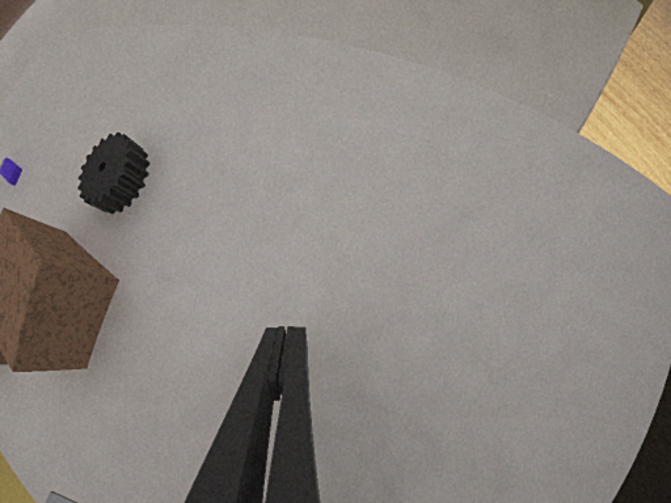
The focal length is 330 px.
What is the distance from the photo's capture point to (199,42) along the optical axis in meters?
0.182

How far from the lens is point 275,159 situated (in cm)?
15.1

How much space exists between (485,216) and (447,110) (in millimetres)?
57

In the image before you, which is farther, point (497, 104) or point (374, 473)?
point (497, 104)

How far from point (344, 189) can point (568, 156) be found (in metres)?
0.116

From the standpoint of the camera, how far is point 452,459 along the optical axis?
0.365 feet

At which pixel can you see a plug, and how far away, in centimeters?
(11, 170), 18.3 centimeters

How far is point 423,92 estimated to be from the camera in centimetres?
14.9

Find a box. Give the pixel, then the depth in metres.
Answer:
[49, 296], 0.106 metres

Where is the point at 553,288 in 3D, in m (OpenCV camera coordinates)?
(0.095, 0.016, 0.121)

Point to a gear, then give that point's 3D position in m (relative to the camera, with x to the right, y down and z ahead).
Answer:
(117, 174), at (-0.114, -0.040, 0.142)

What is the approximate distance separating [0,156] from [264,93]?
323mm

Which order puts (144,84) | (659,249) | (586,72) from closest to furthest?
(659,249) → (586,72) → (144,84)

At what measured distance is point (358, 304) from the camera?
131 millimetres

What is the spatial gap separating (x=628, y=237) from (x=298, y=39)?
0.214m

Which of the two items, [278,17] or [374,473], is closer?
[374,473]

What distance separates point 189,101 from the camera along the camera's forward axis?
169mm

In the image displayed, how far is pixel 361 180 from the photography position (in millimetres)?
143

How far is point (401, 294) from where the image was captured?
130 millimetres

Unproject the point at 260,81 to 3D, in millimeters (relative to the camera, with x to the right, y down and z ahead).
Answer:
(-42, -95, 164)
